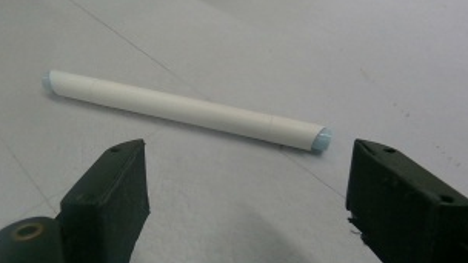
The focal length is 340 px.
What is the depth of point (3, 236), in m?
0.063
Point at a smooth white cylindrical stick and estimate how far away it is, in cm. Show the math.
Position in the image: (276, 129)
Edge pixels: (43, 81), (328, 140)
Size in the image = sqrt((328 - 43)^2 + (140 - 81)^2) = 291 px
Actual size ≈ 14.5 cm
Distance from the camera = focal length * actual size / size in the image = 340 * 14.5 / 291 = 16.9 cm
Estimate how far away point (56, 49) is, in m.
0.206
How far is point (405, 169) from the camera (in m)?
0.078
